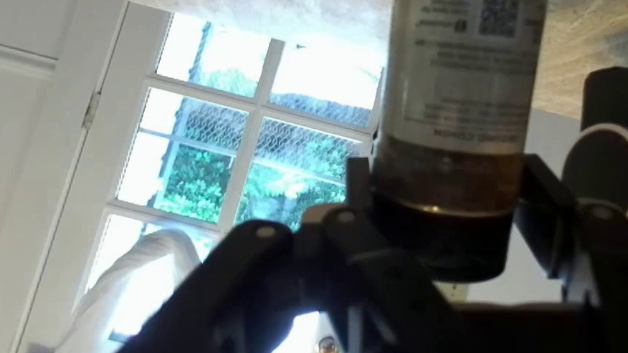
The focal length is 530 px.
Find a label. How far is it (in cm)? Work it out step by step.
Pixel: (468, 17)
Opposite edges: (389, 53), (534, 71)
Apparent size = √((534 − 389)² + (71 − 53)²) = 146 px
Actual size ≈ 3.8 cm
Distance from the camera = focal length × actual size / apparent size = 530 × 3.8 / 146 = 13.8 cm
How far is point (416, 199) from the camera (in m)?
0.14
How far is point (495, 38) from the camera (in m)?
0.13
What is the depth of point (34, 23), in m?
1.71
